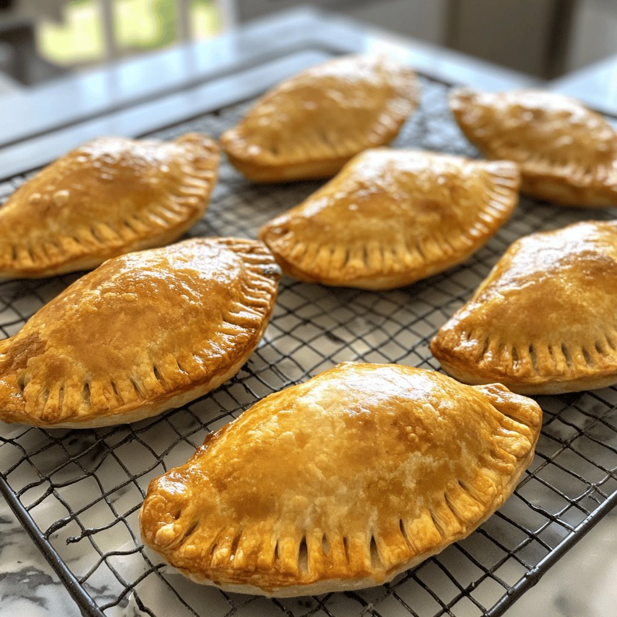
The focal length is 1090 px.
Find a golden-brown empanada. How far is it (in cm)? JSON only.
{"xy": [340, 480], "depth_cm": 37.4}
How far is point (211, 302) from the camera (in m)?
0.453
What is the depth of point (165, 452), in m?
0.430
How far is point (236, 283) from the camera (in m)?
0.470
